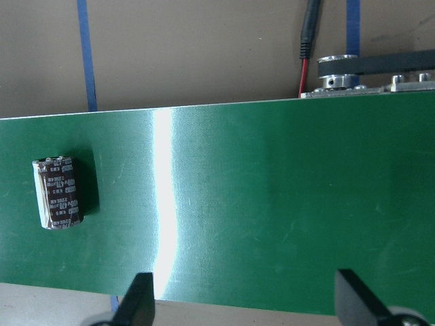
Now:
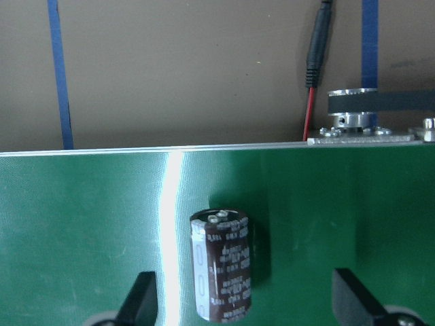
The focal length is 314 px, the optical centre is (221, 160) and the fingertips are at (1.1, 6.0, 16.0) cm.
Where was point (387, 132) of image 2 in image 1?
[363, 87]
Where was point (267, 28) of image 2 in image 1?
[267, 10]
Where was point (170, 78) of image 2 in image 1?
[184, 53]
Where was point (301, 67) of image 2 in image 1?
[296, 42]
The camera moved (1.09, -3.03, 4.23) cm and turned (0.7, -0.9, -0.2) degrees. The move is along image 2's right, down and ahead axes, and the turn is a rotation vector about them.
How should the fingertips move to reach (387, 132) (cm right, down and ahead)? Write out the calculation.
Match in image 1: (363, 87)
Lens distortion: small
With the camera's turn undone = (363, 87) rotated by (-0.7, 0.9, 0.2) degrees = (369, 91)
Shift in y = 91 - 132 = -41 px
Pixels from centre = 91 - 160 = -69 px
Depth = (focal length * move down - pixels from centre * move ahead) / shift = (314 * (-3.03) - (-69) * 4.23) / (-41) = (-951.42 - (-291.87)) / (-41) = -659.55 / (-41) = 16.1 cm
Right of the camera = (x - centre x) * depth / focal length = (387 - 221) * 16.1 / 314 = 8.5 cm
Down from the camera = (y - centre y) * depth / focal length = (132 - 160) * 16.1 / 314 = -1.4 cm
Offset = (right, down, depth) - fingertips = (8.5, -1.4, 16.1) - (1.1, 6.0, 16.0) = (7.4, -7.4, 0.1) cm
If I closed now, would that point be between the fingertips? no
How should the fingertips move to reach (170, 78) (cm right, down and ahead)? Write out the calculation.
Match in image 1: (184, 53)
Lens distortion: small
With the camera's turn undone = (184, 53) rotated by (-0.7, 0.9, 0.2) degrees = (189, 57)
Shift in y = 57 - 78 = -21 px
Pixels from centre = 57 - 160 = -103 px
Depth = (focal length * move down - pixels from centre * move ahead) / shift = (314 * (-3.03) - (-103) * 4.23) / (-21) = (-951.42 - (-435.69)) / (-21) = -515.73 / (-21) = 24.6 cm
Right of the camera = (x - centre x) * depth / focal length = (170 - 221) * 24.6 / 314 = -4.0 cm
Down from the camera = (y - centre y) * depth / focal length = (78 - 160) * 24.6 / 314 = -6.4 cm
Offset = (right, down, depth) - fingertips = (-4.0, -6.4, 24.6) - (1.1, 6.0, 16.0) = (-5.1, -12.4, 8.6) cm
If I closed now, would that point be between the fingertips? no
